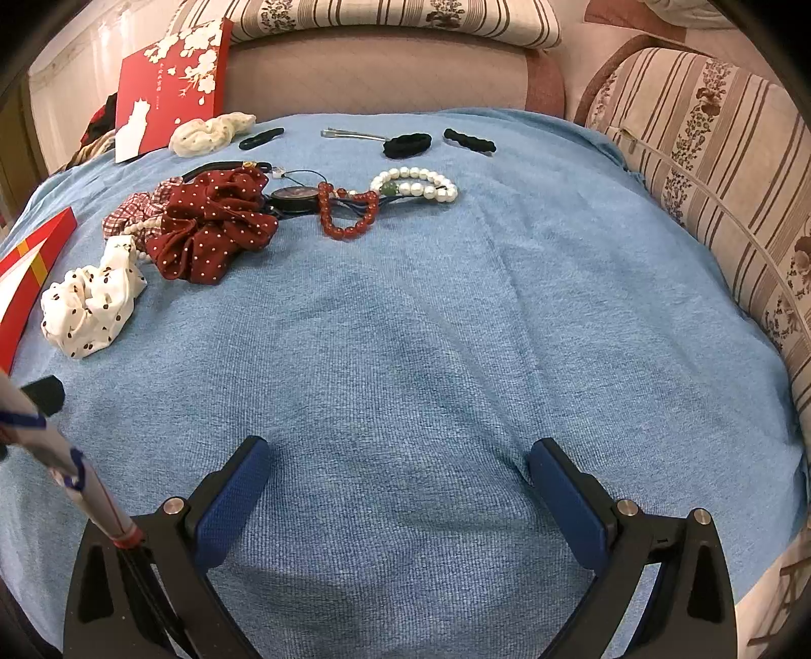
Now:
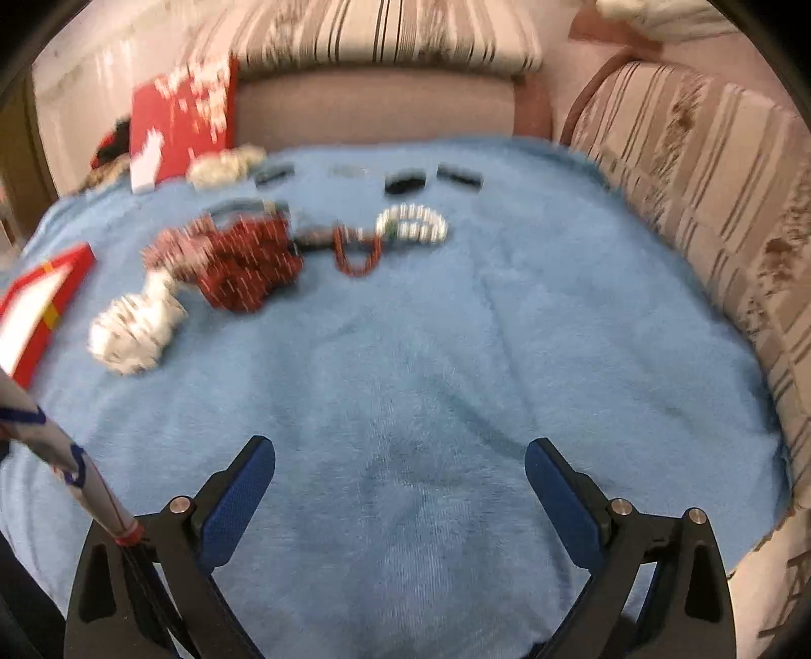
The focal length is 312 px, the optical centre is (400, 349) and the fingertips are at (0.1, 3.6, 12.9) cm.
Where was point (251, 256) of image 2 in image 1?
[213, 213]
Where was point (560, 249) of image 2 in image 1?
[582, 224]
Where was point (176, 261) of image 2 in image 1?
[135, 226]
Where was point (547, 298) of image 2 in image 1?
[571, 275]
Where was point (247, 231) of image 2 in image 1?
[212, 185]
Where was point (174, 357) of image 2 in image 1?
[126, 335]
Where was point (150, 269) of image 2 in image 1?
[111, 238]
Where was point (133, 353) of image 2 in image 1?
[88, 331]
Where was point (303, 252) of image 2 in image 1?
[282, 214]
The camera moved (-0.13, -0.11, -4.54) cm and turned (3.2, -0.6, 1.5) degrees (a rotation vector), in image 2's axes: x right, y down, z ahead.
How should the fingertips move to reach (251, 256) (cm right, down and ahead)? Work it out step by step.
In image 1: (213, 213)
Lens distortion: too large to triangulate
Depth by eye ≈ 18.8 cm
Right of the camera ≈ -10.1 cm
Down from the camera ≈ -6.3 cm
From the fingertips = (right, down, depth) - fingertips = (-10.1, -6.3, 18.8) - (0.1, 3.6, 12.9) = (-10.2, -9.9, 5.9) cm
Is that point where the fingertips would close? no
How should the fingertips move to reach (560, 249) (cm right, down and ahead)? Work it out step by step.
In image 1: (582, 224)
Lens distortion: too large to triangulate
Depth by eye ≈ 26.4 cm
Right of the camera ≈ 15.5 cm
Down from the camera ≈ -9.7 cm
From the fingertips = (right, down, depth) - fingertips = (15.5, -9.7, 26.4) - (0.1, 3.6, 12.9) = (15.4, -13.3, 13.5) cm
Is that point where the fingertips would close? no
